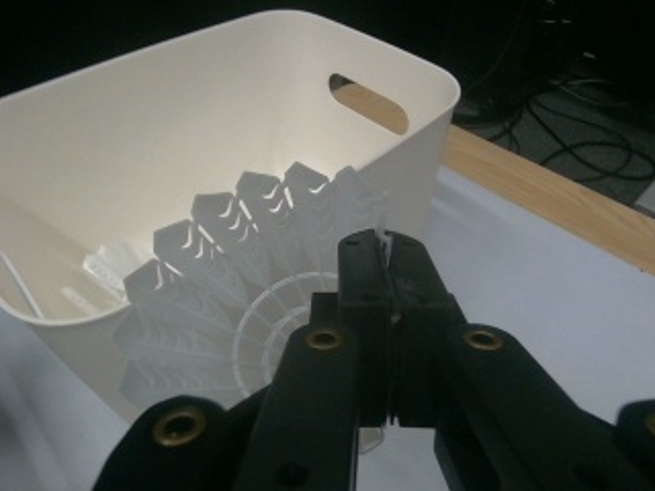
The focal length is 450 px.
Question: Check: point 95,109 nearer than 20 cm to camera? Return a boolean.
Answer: false

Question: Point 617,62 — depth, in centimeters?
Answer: 168.9 cm

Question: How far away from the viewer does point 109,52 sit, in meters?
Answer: 1.125 m

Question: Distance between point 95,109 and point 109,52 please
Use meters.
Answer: 1.010 m

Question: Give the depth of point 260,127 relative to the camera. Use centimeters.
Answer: 39.4 cm

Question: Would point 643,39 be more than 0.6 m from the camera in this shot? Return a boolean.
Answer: true

